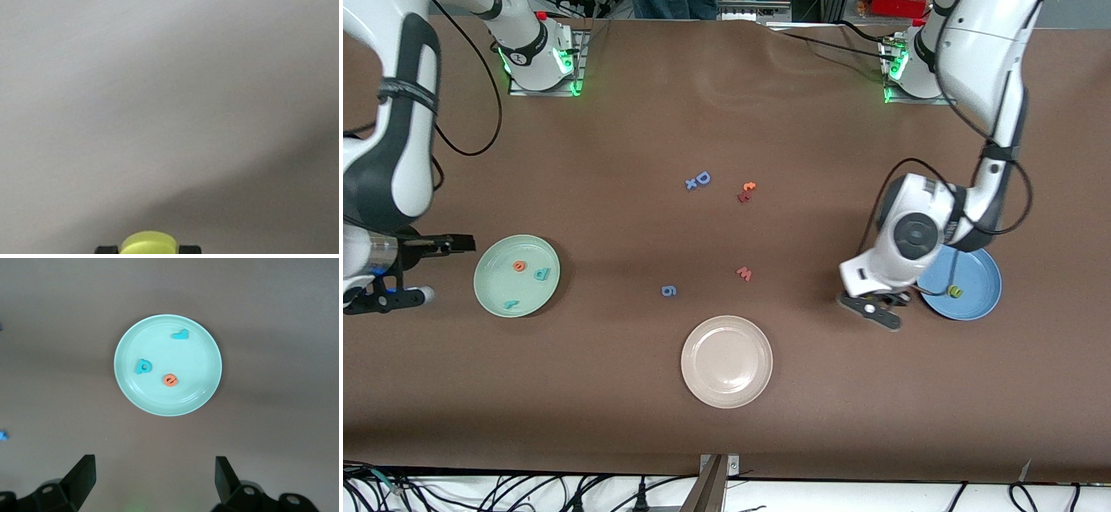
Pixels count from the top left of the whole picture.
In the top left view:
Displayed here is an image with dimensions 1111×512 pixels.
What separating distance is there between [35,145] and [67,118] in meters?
0.020

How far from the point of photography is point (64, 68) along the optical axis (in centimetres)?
21.0

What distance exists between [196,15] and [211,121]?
46 millimetres

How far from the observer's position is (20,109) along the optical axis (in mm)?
216

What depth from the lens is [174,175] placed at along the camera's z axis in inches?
8.48

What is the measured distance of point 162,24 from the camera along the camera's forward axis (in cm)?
20.2

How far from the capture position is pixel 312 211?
21.3 centimetres

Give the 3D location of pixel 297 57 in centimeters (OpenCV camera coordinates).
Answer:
(5.4, -2.9, 20.0)

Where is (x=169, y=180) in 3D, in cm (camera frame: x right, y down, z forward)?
(0.0, 2.3, 21.6)

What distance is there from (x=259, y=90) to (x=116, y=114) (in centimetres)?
6.3

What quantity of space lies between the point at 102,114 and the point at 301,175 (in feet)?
0.297

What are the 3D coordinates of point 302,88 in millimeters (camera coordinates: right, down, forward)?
(56, -16, 202)

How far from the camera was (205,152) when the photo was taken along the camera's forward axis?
8.34 inches

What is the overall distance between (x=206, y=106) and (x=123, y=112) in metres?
0.036

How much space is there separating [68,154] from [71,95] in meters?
0.027

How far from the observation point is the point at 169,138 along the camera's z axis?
0.696 feet

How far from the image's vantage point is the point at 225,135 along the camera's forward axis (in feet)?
0.688

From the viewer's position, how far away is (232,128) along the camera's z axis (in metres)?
0.209
